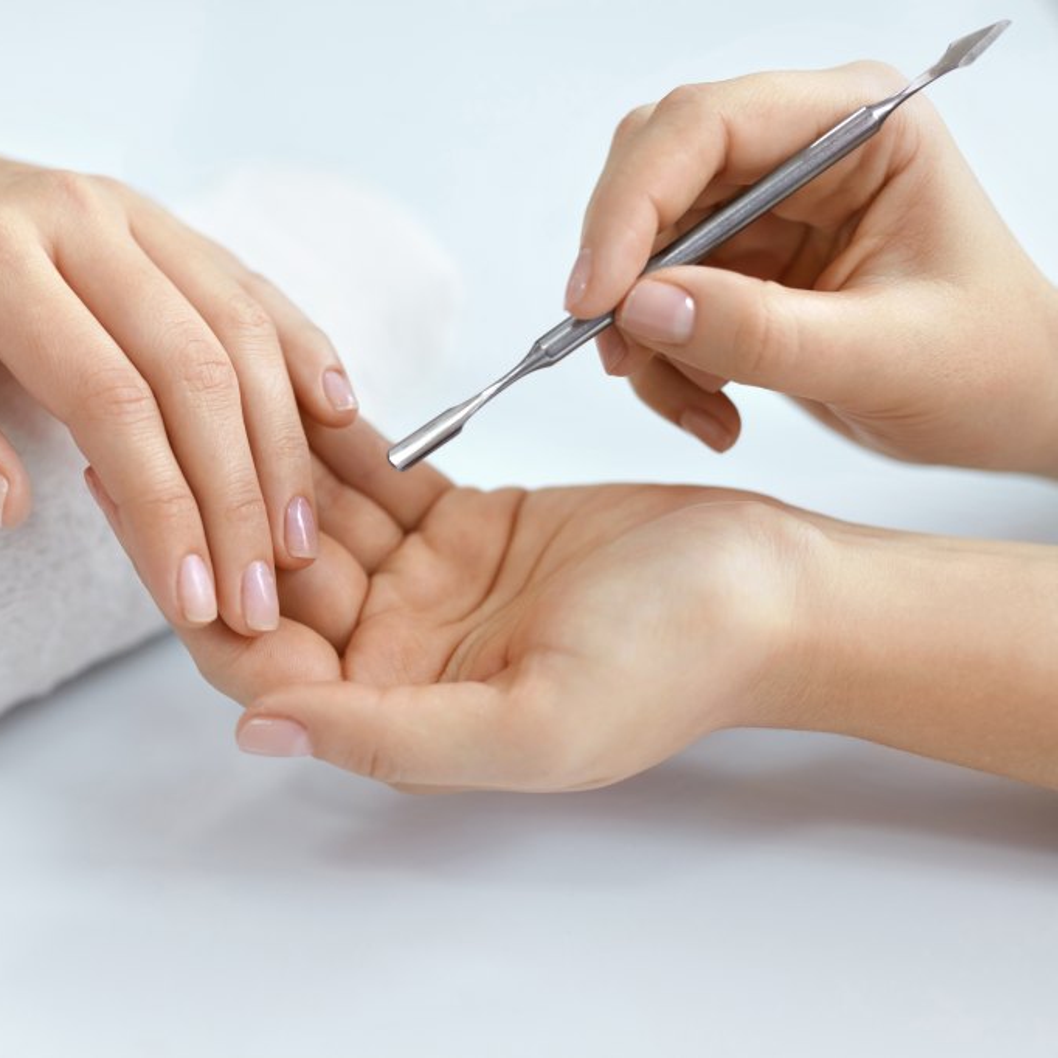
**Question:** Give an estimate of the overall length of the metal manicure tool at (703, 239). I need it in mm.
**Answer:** 125 millimetres

